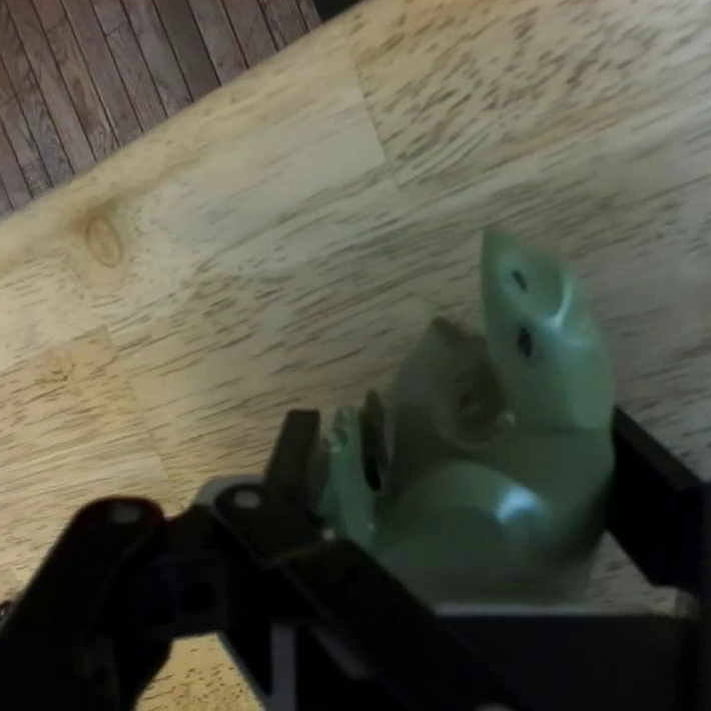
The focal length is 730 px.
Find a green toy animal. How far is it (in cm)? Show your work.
Pixel: (552, 460)
Edge pixels: (405, 361), (604, 518)
Size in the image = √((604 - 405)² + (518 - 361)²) = 253 px
True size ≈ 5.0 cm
Depth = focal length × true size / size in the image = 730 × 5.0 / 253 = 14.4 cm
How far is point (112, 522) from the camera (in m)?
0.111
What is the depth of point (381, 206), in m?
0.178
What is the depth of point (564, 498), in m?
0.131
